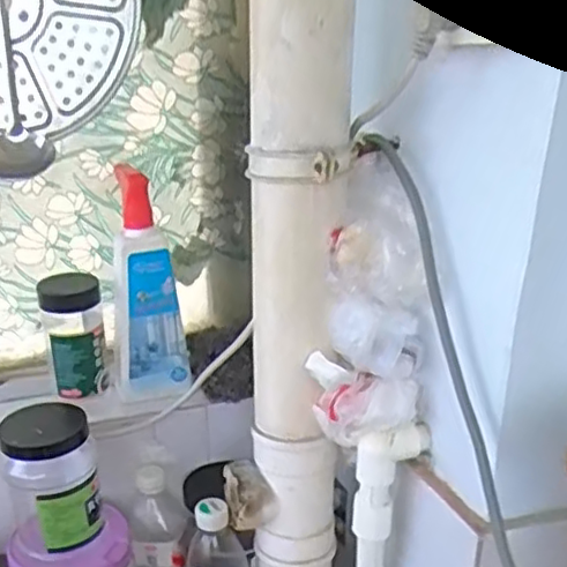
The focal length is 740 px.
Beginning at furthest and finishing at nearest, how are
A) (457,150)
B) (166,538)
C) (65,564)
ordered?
(166,538)
(65,564)
(457,150)

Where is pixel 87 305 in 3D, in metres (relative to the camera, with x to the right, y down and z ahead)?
(-0.201, 0.022, 0.750)

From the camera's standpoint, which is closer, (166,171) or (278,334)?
(278,334)

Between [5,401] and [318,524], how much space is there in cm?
36.8

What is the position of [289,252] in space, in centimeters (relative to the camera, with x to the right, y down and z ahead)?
(0.3, -2.2, 61.2)

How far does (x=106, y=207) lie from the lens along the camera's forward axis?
80.8 centimetres

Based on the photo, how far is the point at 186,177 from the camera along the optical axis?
0.834 m

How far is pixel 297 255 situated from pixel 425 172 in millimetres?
117

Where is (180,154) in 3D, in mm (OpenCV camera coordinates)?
(-113, -135, 826)

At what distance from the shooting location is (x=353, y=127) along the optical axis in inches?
24.47

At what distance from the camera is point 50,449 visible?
2.103 ft

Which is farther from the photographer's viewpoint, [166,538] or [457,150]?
[166,538]

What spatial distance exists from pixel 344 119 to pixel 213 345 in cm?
32.1

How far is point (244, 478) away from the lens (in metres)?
0.678

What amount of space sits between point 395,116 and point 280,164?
11.4cm

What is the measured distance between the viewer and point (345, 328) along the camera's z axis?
63.7 centimetres

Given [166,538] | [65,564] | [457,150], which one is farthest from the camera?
[166,538]

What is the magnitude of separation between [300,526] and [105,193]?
1.323 ft

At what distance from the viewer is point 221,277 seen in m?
0.881

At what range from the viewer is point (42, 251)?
2.612 ft

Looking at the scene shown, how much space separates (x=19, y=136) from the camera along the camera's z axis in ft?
2.326

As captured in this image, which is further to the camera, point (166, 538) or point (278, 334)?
point (166, 538)

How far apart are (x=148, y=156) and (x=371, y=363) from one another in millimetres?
345
